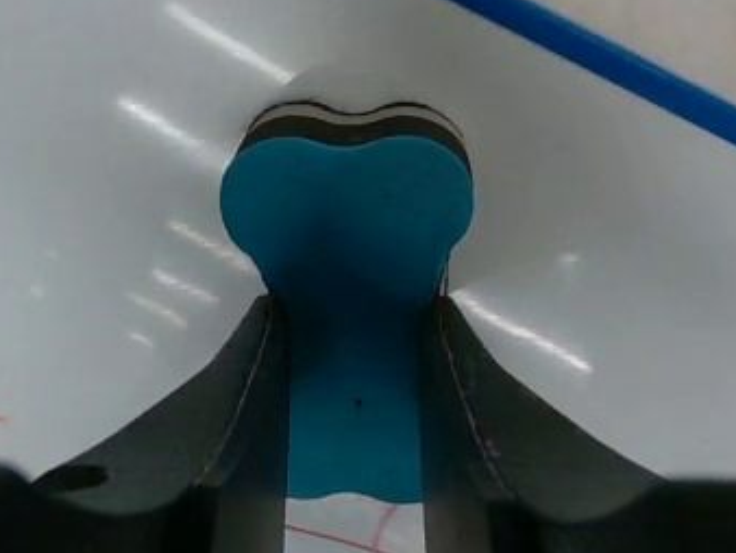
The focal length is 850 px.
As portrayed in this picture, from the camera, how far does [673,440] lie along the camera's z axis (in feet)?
0.588

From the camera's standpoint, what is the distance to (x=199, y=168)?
16.4 centimetres

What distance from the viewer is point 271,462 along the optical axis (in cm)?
10.8

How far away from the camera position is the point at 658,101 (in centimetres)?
14.3

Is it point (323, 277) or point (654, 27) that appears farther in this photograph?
point (654, 27)

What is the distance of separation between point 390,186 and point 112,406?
0.292 ft

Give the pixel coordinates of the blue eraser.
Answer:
[349,231]

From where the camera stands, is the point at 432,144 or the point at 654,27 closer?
the point at 432,144

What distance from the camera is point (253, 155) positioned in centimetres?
13.7

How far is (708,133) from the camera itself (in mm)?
144

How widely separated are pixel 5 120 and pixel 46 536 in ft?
0.439

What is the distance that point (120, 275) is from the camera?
173mm

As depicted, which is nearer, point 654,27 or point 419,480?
point 419,480

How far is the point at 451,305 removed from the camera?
139 mm

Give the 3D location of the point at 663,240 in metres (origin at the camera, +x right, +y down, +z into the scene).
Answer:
(0.054, -0.007, 0.156)

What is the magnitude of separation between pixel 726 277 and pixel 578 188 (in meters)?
0.033

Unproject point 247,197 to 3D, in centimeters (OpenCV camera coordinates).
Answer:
(-2.0, -1.3, 13.9)

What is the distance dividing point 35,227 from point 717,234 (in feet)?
0.421
